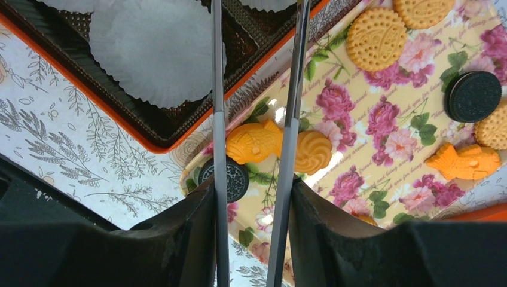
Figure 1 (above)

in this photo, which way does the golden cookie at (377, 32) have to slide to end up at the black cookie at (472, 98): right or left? Right.
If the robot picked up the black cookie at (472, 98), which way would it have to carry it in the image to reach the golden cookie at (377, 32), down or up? Up.
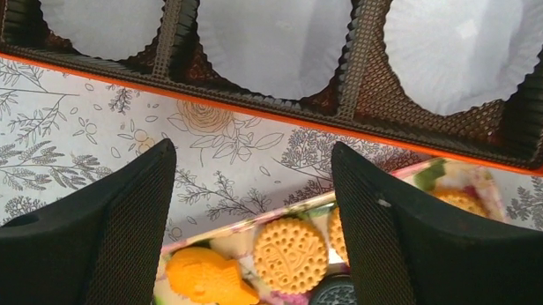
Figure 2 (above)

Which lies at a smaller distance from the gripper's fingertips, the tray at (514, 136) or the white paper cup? The white paper cup.
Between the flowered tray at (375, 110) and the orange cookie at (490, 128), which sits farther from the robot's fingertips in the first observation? The orange cookie.
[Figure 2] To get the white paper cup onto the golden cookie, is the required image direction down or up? Down.
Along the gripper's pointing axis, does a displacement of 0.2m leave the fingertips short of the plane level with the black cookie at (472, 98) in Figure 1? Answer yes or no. No.
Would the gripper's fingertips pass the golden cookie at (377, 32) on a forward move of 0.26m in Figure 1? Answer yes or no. Yes.
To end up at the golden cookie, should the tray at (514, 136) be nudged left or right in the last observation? Left.
